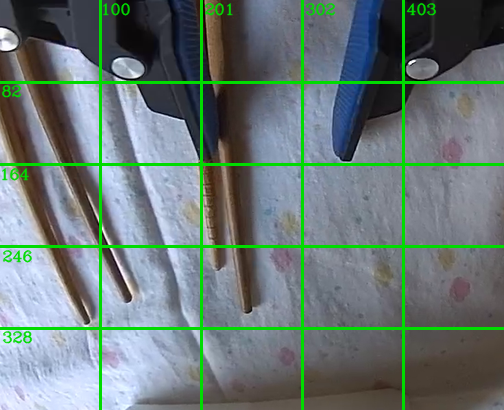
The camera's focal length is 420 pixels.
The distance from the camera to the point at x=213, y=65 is 130 mm.
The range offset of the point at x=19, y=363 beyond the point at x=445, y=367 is 35 mm.
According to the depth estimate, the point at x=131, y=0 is 67 mm from the camera.
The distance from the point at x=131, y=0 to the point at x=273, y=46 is 67 mm.
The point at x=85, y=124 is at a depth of 141 mm.
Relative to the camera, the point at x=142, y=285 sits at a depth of 156 mm.
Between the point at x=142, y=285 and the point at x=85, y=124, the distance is 64 mm.
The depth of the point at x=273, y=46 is 126 mm.
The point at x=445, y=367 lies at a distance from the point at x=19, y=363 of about 203 mm.
